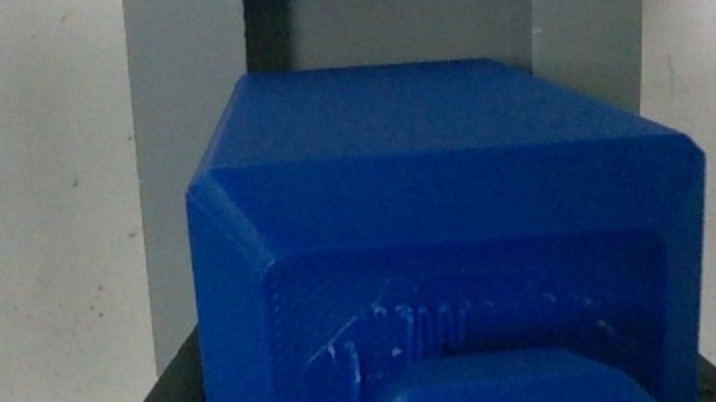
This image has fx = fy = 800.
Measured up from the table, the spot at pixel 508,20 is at 7.0 centimeters.
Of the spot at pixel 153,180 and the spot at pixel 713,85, the spot at pixel 153,180 is higher.
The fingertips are 12.6 centimeters off the table.
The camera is 22.1 centimeters above the table.
